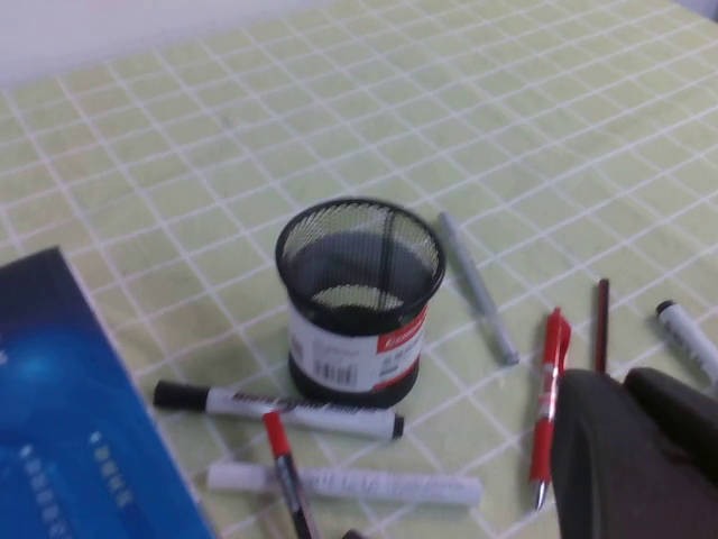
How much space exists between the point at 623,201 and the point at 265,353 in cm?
30.2

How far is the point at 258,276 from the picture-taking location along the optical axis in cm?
46.9

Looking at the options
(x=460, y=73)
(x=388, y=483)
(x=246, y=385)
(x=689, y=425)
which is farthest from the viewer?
(x=460, y=73)

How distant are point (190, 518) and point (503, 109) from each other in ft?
1.485

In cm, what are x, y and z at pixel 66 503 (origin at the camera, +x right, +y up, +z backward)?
(-12.4, -9.8, -29.7)

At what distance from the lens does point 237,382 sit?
1.346ft

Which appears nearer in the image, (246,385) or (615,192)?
(246,385)

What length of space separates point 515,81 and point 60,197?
1.351 feet

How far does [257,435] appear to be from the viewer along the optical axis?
1.265 ft

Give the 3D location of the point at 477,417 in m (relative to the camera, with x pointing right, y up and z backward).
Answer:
(0.073, -0.081, -0.396)

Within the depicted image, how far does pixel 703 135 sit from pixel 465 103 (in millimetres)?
205

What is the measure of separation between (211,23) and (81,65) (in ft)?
0.459

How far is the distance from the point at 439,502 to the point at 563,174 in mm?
304

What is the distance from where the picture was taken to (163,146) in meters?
0.562

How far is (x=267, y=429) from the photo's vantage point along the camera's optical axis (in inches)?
14.29

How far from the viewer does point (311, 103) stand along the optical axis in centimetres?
60.9

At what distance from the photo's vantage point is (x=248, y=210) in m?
0.513

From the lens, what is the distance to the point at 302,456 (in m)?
0.376

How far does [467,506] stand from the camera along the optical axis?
1.184 ft

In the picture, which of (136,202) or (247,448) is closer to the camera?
(247,448)

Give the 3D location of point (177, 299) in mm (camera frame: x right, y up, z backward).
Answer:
(-116, -14, -453)

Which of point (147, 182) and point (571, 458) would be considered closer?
point (571, 458)

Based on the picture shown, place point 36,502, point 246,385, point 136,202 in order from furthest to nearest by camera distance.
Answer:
1. point 136,202
2. point 246,385
3. point 36,502
